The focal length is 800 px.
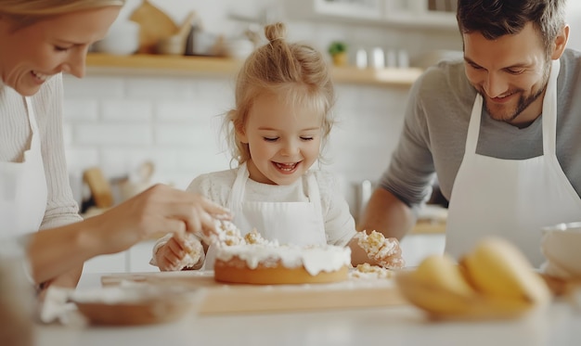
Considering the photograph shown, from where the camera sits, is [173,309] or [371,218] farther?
[371,218]

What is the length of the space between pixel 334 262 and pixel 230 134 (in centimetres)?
91

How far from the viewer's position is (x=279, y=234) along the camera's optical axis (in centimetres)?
209

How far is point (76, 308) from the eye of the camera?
47.5 inches

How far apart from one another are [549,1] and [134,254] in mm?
2158

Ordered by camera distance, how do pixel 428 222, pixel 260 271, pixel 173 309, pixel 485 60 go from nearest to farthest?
pixel 173 309
pixel 260 271
pixel 485 60
pixel 428 222

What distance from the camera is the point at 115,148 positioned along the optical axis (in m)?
4.13

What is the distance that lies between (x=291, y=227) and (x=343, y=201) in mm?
229

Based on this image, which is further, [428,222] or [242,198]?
[428,222]

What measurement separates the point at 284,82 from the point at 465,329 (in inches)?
46.2

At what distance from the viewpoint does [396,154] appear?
2775 mm

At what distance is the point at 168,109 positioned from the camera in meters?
4.23

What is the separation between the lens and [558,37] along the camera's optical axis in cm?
222

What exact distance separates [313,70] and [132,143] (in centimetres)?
213

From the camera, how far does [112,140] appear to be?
4.13 metres

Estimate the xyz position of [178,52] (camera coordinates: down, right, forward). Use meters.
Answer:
(-0.60, -0.56, 3.97)

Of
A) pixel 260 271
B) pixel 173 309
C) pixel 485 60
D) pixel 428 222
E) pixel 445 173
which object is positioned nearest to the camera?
pixel 173 309

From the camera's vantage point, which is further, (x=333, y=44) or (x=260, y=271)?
(x=333, y=44)

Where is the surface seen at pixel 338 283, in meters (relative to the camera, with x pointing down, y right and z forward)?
(0.21, 0.09, 1.52)

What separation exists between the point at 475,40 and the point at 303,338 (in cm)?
126

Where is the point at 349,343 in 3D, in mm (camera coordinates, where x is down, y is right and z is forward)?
(223, 77, 1045)

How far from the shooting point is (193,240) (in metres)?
1.75

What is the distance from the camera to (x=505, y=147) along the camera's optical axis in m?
2.36
